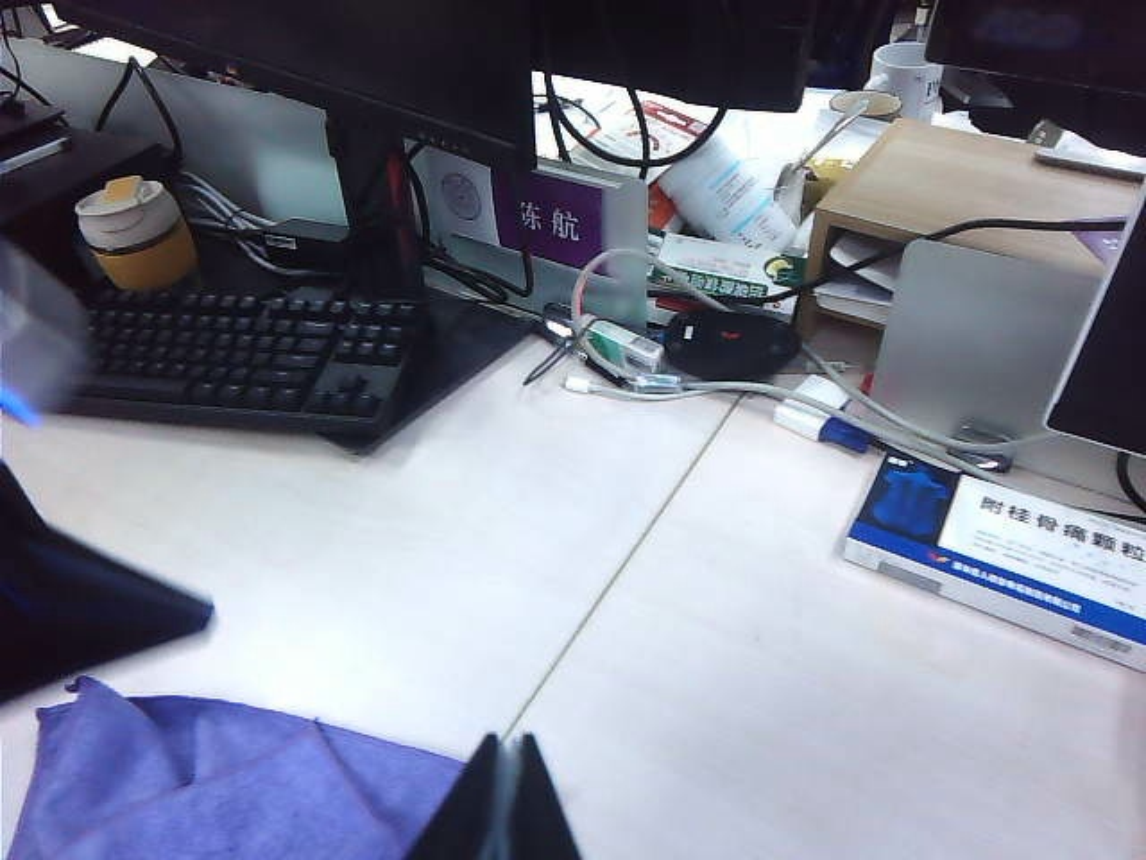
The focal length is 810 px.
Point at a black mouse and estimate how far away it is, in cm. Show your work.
Pixel: (709, 344)
Edge pixels: (664, 341), (798, 350)
Apparent size = √((798 − 664)² + (350 − 341)²) = 134 px
Actual size ≈ 10.9 cm
Distance = focal length × actual size / apparent size = 810 × 10.9 / 134 = 65.9 cm
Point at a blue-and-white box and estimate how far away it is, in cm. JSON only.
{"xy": [1051, 568], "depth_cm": 51.4}
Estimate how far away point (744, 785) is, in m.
0.444
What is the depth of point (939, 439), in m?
0.602
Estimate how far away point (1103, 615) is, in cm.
48.7
